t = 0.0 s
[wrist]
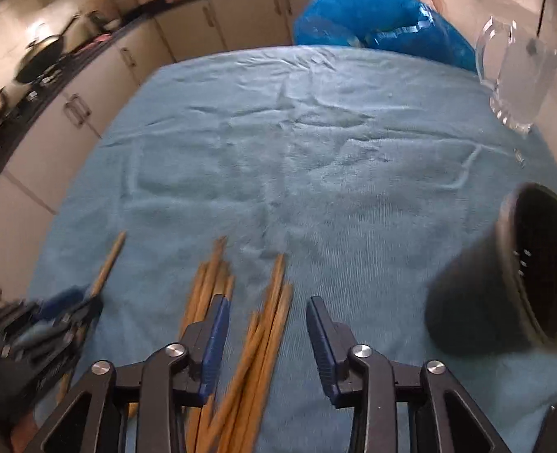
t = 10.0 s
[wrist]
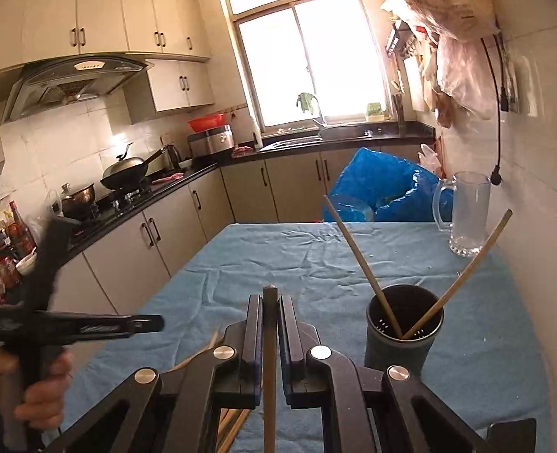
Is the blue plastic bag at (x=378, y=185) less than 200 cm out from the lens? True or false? True.
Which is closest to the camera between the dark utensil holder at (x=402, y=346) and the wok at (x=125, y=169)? dark utensil holder
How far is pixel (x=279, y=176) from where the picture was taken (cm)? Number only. 163.7
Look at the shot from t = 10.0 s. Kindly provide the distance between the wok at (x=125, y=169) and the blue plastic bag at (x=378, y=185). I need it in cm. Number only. 124.9
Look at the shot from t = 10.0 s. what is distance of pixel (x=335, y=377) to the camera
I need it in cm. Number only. 6.4
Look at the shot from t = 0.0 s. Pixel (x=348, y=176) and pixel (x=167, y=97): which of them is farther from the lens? pixel (x=167, y=97)
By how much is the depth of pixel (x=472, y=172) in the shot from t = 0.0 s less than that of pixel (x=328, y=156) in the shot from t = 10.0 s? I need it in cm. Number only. 127.7
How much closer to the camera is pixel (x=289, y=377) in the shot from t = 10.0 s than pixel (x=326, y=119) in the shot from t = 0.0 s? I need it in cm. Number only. 17.7
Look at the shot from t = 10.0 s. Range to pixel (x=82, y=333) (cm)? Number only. 12.8
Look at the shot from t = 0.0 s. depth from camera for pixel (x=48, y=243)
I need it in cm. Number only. 22.8
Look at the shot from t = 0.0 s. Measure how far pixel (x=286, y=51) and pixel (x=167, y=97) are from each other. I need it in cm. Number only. 20.3
